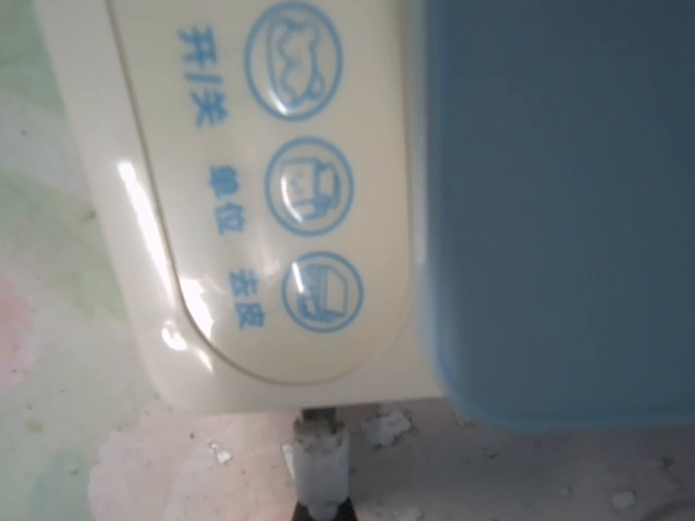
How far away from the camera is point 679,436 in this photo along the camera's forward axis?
0.303 feet

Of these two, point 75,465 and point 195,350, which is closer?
point 195,350

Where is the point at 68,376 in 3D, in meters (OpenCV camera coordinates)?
(-0.067, 0.026, 0.083)

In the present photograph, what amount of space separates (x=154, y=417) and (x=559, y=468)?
0.329 ft

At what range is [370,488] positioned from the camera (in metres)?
0.094

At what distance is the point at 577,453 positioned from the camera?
93 millimetres

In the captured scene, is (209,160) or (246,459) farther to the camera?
(246,459)

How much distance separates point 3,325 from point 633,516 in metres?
0.161

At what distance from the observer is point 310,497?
0.078 metres

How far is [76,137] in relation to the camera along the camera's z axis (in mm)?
63

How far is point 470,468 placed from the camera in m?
0.093

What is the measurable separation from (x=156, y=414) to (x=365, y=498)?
5.7 cm

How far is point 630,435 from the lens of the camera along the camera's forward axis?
92mm

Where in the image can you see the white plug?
(323, 462)

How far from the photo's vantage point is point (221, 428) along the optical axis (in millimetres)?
88

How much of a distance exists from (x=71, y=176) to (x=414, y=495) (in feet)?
0.342

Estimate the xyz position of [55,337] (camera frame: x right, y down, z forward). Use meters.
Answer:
(-0.068, 0.017, 0.080)
